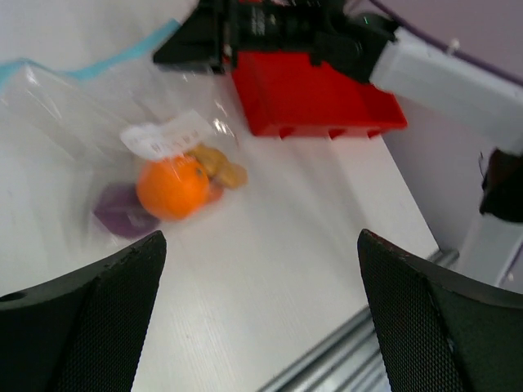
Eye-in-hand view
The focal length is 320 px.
### Teleop here, how wide is the food located at (174, 186) so I can set the jaws?
0.076 metres

### distance camera the white label located at (165, 136)
0.320 metres

### Where along the depth axis is the food located at (174, 186), counting from the camera?
0.320 metres

